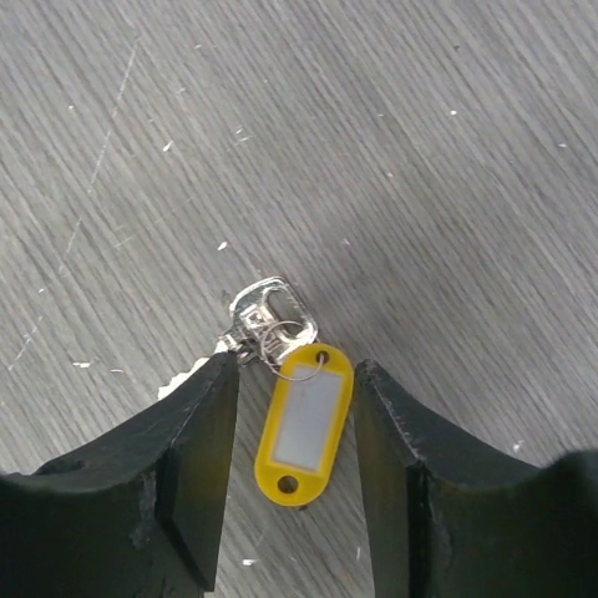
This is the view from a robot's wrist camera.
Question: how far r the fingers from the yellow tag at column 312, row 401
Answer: 1.1 centimetres

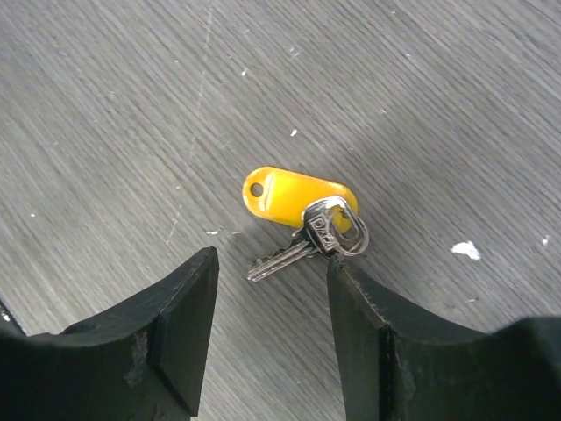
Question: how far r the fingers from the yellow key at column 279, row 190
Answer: 2.8 centimetres

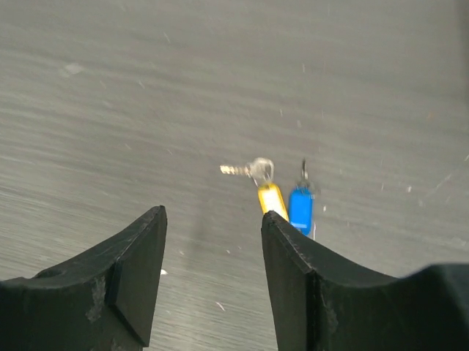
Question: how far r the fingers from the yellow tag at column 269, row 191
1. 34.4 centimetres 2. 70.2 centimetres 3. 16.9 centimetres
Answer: 3

